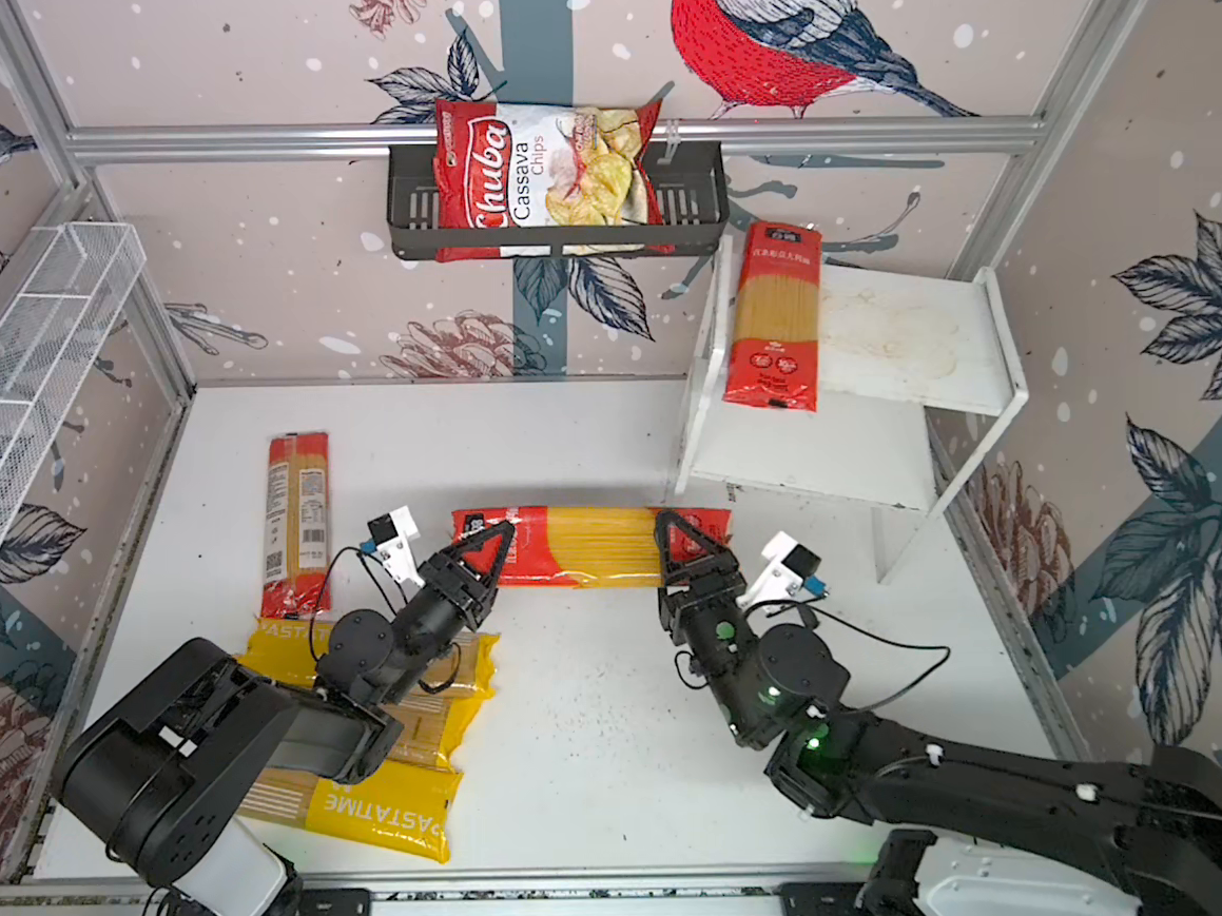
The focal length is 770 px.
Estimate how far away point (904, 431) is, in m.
0.951
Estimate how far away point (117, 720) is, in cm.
48.1
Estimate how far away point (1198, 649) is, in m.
0.756
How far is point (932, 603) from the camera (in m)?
0.988
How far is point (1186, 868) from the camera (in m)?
0.420
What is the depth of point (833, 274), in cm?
87.2
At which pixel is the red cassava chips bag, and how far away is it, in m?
(498, 163), 0.886 m
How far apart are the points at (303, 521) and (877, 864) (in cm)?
75.3
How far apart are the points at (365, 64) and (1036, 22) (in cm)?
77.1
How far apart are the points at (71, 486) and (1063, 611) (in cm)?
126.1
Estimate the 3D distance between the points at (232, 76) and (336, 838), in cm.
87.1
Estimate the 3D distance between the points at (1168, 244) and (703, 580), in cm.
58.7
